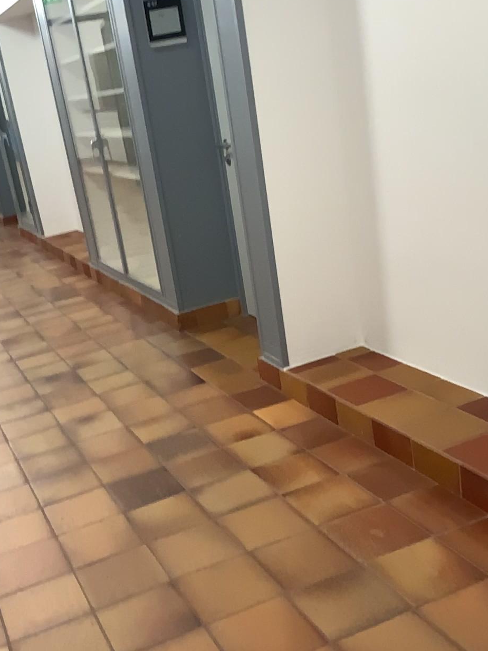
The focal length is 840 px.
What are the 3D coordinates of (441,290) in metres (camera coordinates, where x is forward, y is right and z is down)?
(3.26, 0.75, -0.13)

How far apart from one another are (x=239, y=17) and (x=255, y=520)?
193 centimetres

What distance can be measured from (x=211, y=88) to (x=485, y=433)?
2.68 metres

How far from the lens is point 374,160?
346 cm

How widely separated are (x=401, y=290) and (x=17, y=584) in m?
1.91

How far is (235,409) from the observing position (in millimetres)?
3650

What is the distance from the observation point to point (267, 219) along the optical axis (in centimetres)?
359

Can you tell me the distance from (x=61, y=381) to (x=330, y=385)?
1.57 meters

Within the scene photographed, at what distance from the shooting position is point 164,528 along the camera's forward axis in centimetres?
277

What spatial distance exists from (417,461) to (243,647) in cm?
105

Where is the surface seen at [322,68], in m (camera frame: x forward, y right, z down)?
(3.51, 0.32, -1.04)

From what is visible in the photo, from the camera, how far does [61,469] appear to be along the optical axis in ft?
11.0

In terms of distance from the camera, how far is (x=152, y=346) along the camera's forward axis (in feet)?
15.5

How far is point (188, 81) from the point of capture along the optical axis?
4733 mm

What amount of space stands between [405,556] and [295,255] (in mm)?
1617

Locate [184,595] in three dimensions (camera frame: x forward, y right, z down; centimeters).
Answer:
(239, -17, 78)

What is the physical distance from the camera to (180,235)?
4912 mm

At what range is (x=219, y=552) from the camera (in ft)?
8.49
